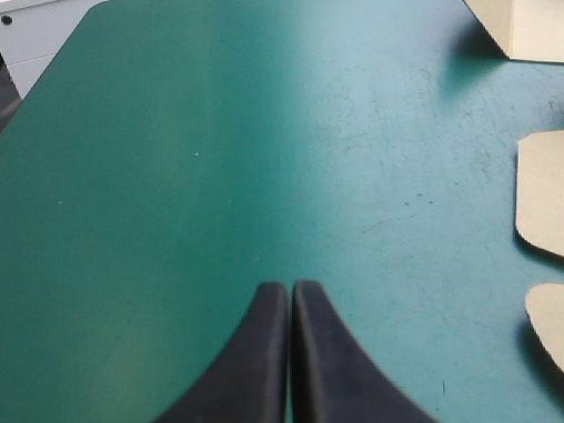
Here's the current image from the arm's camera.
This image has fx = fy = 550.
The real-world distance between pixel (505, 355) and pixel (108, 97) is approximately 0.40 metres.
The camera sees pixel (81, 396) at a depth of 0.29 metres.
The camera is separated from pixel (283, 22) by 0.60 metres.
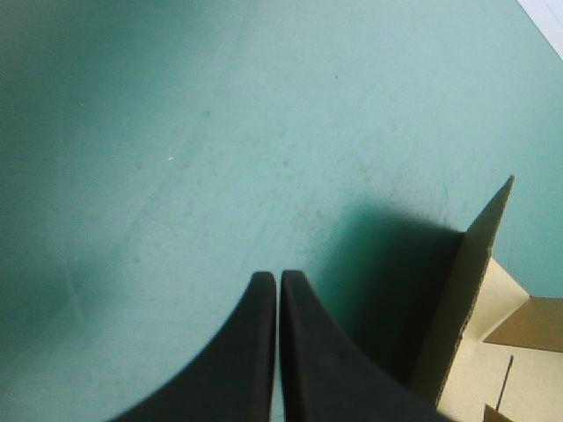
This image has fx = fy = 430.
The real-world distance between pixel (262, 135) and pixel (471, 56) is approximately 0.24 metres.
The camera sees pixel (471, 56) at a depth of 0.40 metres.
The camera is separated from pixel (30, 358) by 0.20 metres.
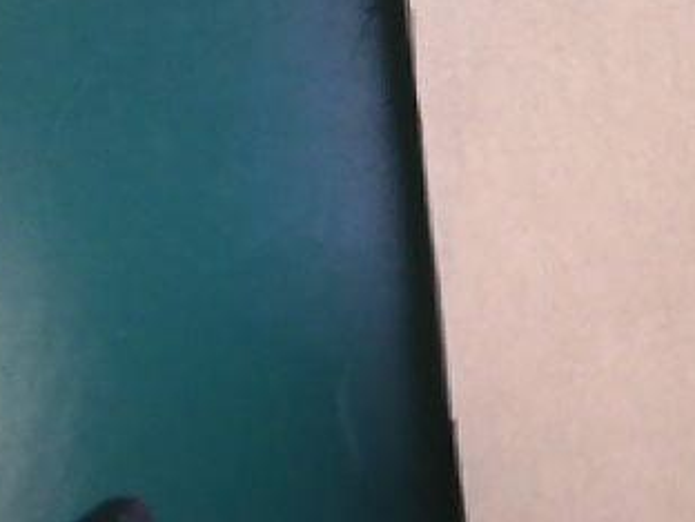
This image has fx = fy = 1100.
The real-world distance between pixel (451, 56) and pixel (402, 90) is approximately 0.01 metres.
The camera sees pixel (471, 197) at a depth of 0.20 metres.
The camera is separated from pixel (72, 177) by 0.20 metres.
